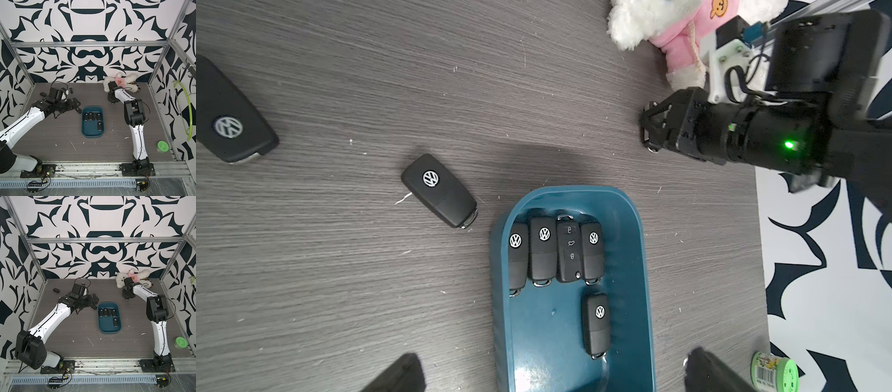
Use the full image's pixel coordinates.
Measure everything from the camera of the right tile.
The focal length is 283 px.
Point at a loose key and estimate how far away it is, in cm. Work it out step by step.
Position in the image: (440, 191)
Endpoints: (427, 207), (455, 178)
Span in the image = sqrt((455 - 427)^2 + (207 - 178)^2) = 40 px
Actual span ≈ 3.5 cm
Depth = focal length * actual span / span in the image = 283 * 3.5 / 40 = 24.8 cm
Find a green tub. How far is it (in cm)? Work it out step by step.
Position in the image: (774, 375)
Endpoints: (750, 371), (799, 384)
Span in the image = sqrt((799 - 750)^2 + (384 - 371)^2) = 51 px
Actual span ≈ 9.4 cm
Depth = focal length * actual span / span in the image = 283 * 9.4 / 51 = 52.2 cm
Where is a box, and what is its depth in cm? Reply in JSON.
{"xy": [551, 360], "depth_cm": 30.5}
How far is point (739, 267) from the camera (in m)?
0.555
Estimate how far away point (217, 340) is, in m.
0.182
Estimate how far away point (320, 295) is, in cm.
21.1
